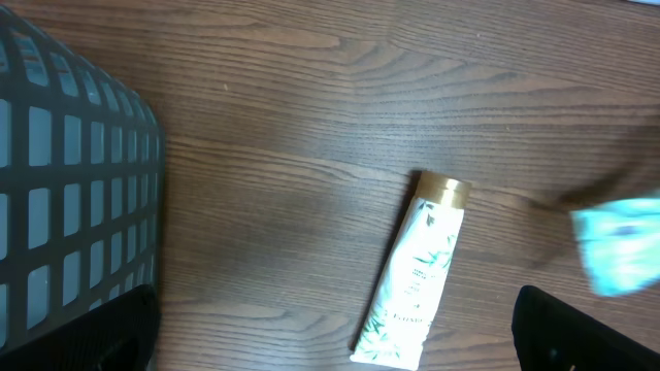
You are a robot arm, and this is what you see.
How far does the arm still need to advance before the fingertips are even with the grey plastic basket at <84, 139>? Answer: about 10.0 cm
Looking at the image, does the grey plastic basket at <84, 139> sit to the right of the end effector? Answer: no
